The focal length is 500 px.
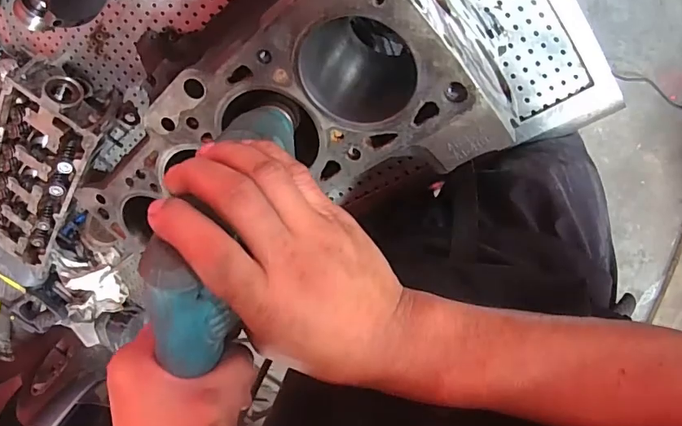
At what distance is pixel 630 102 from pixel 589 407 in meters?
1.123

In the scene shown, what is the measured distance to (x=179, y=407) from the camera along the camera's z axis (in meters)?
0.222

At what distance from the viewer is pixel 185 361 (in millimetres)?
231

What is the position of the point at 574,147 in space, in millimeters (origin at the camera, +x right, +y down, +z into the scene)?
(289, -87, 571)

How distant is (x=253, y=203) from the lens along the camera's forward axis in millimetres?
222

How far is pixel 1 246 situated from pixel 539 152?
0.900 meters

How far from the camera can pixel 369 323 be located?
0.249 metres

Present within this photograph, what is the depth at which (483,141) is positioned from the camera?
0.303 meters

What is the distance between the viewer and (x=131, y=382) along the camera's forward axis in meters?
0.230

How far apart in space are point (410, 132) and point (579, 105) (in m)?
0.325

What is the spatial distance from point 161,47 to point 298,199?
43.0cm

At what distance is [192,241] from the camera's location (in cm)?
20.3

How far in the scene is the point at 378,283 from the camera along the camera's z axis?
0.259 metres

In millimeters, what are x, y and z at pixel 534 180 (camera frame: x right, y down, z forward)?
(201, -37, 495)

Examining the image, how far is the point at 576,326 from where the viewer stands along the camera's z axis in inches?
9.96

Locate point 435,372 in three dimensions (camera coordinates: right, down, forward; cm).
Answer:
(5.0, 8.2, 24.8)
